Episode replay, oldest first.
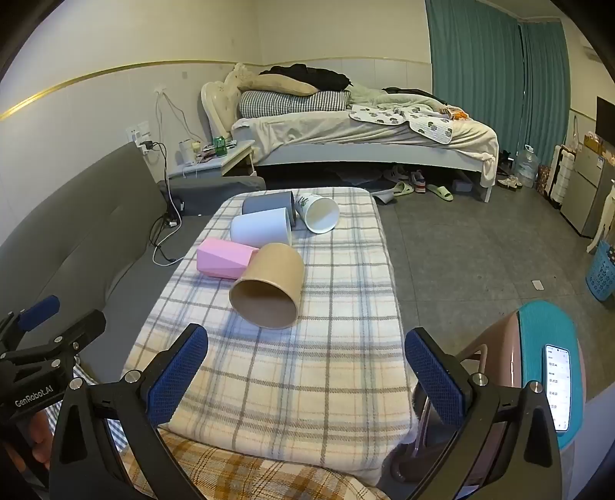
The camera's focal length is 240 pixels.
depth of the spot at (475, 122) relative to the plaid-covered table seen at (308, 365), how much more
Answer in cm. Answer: 96.0
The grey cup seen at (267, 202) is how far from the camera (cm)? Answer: 44.5
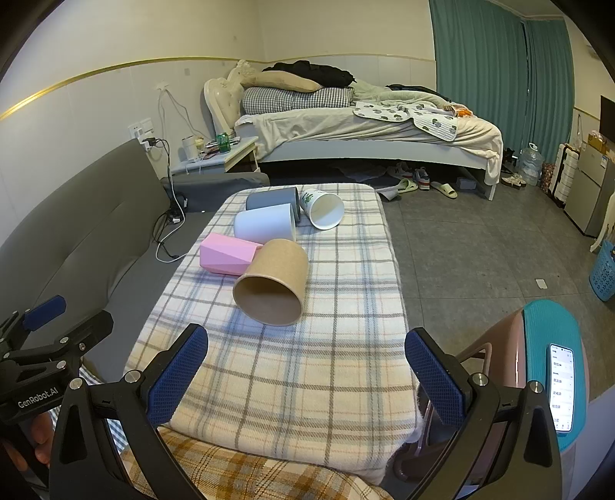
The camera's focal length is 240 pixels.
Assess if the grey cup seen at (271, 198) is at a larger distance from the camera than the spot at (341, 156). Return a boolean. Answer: False
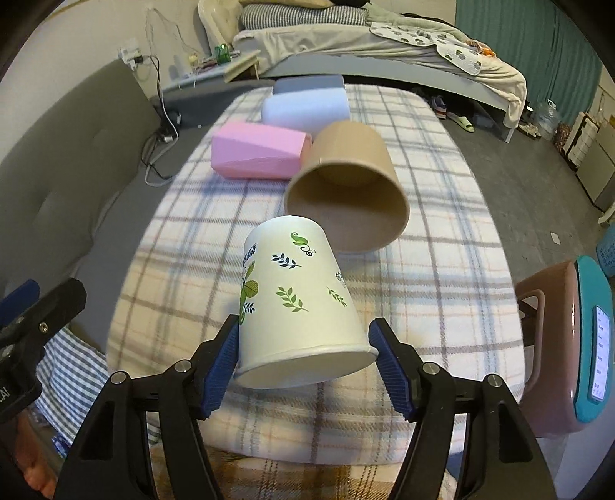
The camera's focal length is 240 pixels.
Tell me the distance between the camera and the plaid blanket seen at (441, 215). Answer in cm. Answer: 20.8
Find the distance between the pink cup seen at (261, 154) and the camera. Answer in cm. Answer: 21.0
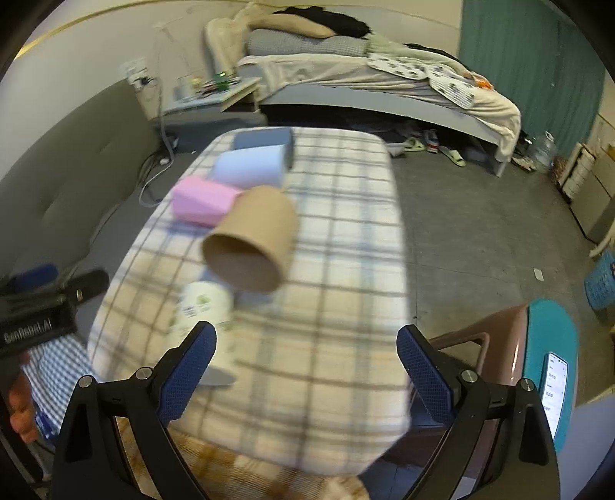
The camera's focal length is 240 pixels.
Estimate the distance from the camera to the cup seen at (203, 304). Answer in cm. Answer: 19.9
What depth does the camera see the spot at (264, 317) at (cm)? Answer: 23.5
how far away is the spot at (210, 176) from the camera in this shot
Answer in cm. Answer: 39.4
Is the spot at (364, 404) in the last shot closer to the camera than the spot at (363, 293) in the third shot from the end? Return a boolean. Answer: True
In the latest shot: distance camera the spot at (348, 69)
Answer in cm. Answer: 107.5
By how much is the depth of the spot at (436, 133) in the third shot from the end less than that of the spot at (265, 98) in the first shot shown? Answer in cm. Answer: 27.6
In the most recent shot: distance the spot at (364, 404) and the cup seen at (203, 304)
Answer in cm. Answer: 17.2
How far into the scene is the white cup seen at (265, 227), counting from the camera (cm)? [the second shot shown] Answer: 38.6
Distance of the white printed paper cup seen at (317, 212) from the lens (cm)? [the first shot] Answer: 44.4
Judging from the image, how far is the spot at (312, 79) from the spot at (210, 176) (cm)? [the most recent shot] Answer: 125.6
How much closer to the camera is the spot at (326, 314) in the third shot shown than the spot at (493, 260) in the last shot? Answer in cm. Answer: 77.4
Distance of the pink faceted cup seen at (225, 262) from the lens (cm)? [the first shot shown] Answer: 35.0
